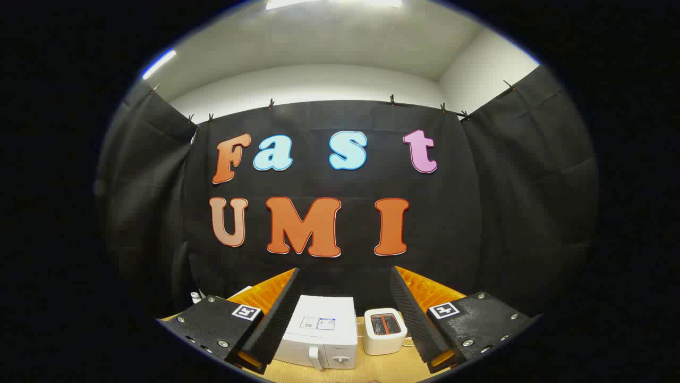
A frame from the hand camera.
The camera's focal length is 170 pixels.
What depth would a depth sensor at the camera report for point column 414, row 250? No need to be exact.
73 cm
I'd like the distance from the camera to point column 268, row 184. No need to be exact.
81 cm
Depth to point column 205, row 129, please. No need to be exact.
89 cm
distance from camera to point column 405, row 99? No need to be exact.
165 cm
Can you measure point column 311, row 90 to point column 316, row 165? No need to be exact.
145 cm
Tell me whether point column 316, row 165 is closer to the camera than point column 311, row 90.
yes
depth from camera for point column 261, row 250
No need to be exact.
74 cm
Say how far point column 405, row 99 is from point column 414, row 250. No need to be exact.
189 cm
